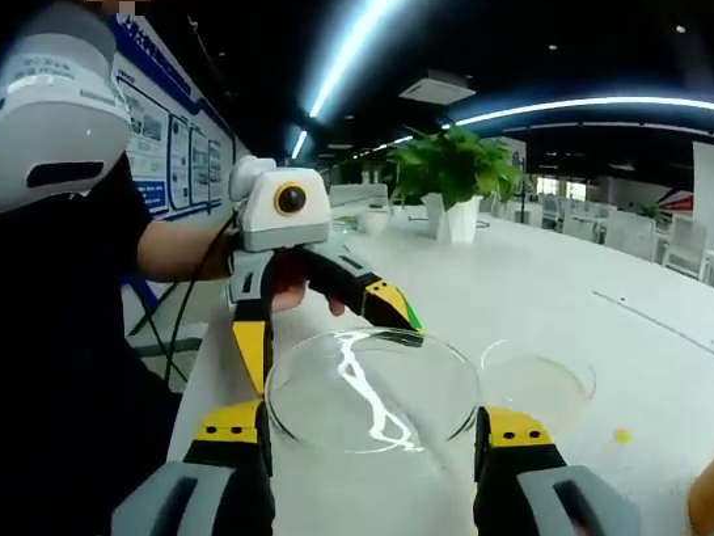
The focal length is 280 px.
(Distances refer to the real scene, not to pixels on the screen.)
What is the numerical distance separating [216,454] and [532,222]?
5069mm

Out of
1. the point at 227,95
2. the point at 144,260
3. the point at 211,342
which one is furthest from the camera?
the point at 227,95

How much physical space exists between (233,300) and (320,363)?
0.238 ft

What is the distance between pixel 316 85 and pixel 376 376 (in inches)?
195.26

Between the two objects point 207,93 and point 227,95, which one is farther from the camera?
point 227,95

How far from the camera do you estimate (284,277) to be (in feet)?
0.804

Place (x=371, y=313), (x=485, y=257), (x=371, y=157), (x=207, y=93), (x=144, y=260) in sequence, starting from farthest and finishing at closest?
(x=371, y=157) > (x=207, y=93) > (x=485, y=257) > (x=144, y=260) > (x=371, y=313)

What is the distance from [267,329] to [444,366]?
0.102m

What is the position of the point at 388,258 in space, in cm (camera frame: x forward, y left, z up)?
(57.3, -6.5, 1.9)

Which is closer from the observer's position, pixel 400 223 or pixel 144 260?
pixel 144 260

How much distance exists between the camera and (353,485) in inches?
4.52

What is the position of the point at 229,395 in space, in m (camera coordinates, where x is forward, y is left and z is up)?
(0.185, 0.101, -0.098)

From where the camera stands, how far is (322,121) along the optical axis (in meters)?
5.508

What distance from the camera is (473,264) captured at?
51.5 centimetres

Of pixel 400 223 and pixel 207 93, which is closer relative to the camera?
pixel 400 223

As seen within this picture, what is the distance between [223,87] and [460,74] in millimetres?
3760

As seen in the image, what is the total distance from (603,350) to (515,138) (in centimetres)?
604.3

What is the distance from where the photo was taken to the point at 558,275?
43.2 centimetres

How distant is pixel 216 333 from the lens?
27.7cm

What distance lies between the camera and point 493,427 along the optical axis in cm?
7.6

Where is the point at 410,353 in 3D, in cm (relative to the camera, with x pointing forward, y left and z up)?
(14.8, -3.0, -4.8)

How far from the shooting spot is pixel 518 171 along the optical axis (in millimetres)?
586

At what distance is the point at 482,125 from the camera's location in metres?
4.716
